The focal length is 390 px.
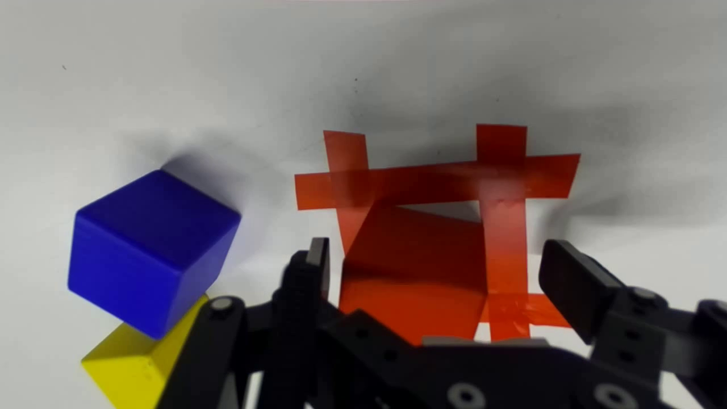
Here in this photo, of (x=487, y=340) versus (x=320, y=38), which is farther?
(x=487, y=340)

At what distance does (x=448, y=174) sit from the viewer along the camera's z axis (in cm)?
16.3

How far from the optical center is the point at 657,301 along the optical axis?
0.112 metres

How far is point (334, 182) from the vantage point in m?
0.178

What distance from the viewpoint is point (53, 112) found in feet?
0.657

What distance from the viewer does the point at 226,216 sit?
19.4cm

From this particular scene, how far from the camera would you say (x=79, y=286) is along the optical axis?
17.6cm

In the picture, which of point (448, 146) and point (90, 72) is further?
point (90, 72)

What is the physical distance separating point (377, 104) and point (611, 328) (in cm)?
10.9

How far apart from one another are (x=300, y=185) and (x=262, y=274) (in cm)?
6.2

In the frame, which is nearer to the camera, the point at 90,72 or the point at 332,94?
the point at 332,94

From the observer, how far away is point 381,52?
149 mm

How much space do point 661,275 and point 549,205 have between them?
55mm

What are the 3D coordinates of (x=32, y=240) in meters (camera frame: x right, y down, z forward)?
(-0.208, 0.023, 0.249)

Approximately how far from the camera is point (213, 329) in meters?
0.096

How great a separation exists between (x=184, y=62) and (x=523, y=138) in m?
0.146

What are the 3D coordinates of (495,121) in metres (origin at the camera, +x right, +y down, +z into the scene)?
(0.053, -0.032, 0.150)
